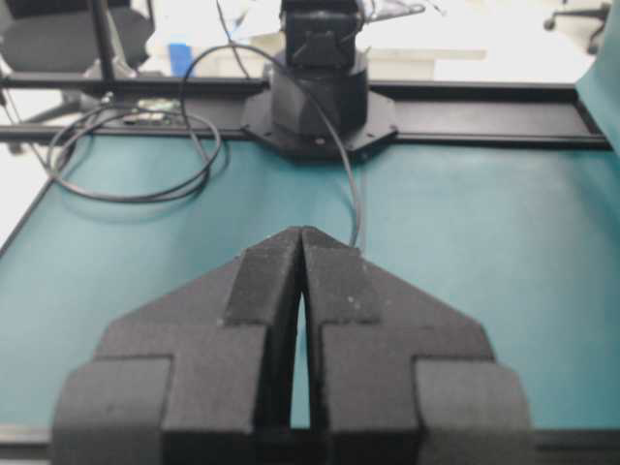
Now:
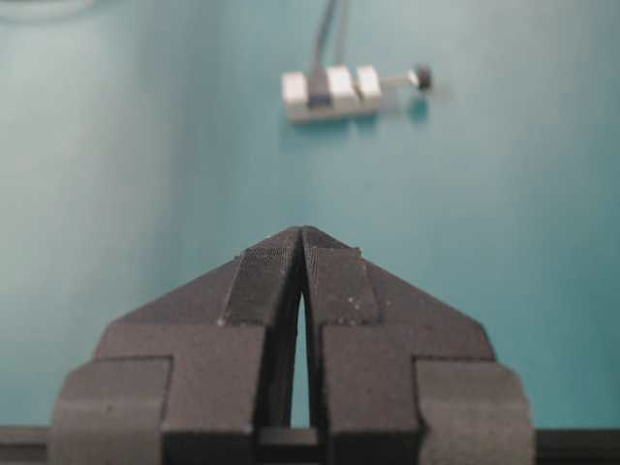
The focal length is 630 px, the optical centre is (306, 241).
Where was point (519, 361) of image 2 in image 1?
out of view
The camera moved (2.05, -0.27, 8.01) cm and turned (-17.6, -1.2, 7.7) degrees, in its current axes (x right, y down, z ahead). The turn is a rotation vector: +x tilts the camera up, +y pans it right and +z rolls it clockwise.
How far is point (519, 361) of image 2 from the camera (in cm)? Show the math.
Same point in image 1: out of view, so can't triangulate
Estimated depth ≈ 33.5 cm
